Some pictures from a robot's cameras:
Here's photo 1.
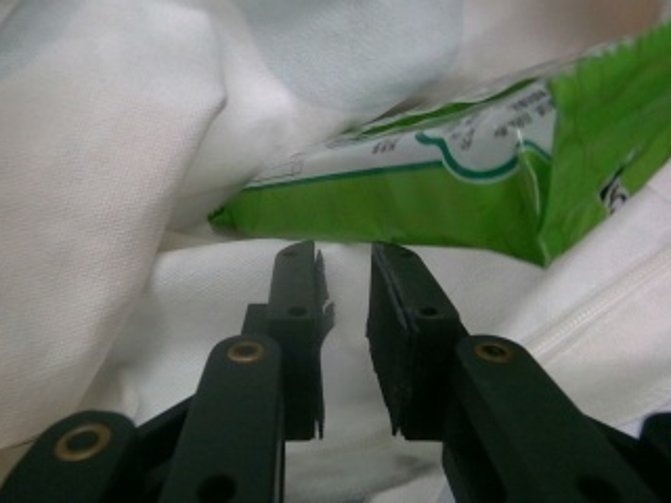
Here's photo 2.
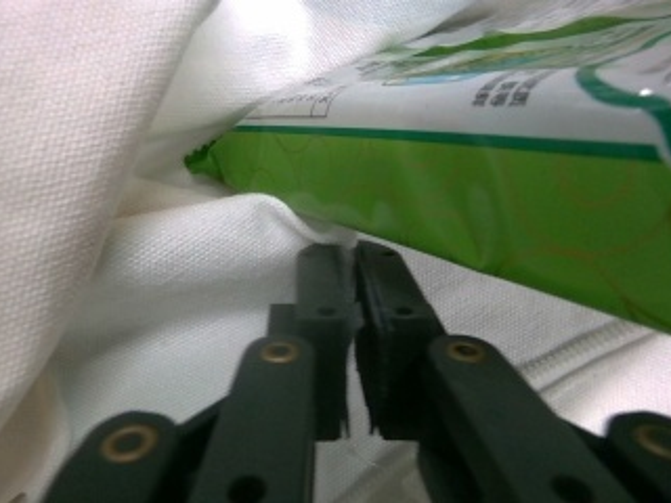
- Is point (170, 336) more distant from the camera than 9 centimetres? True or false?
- True.
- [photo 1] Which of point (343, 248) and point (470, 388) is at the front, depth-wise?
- Point (470, 388).
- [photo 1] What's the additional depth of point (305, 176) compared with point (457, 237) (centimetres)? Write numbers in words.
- Three centimetres.
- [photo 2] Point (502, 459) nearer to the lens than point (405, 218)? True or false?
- True.
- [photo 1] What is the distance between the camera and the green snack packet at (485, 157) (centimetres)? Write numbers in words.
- Six centimetres.
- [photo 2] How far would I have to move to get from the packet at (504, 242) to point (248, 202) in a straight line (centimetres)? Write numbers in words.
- Five centimetres.
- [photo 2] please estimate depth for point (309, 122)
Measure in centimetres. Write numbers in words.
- Nine centimetres.
